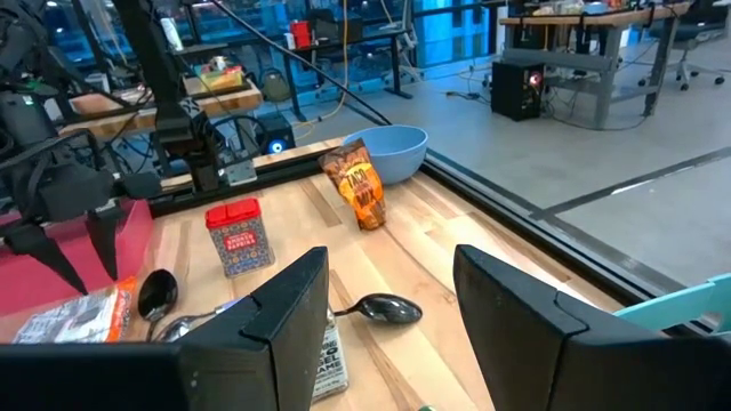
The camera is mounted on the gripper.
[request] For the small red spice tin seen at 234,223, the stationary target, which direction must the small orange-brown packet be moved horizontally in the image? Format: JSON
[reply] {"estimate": "left"}
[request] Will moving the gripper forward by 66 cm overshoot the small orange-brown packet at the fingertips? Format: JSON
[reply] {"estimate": true}
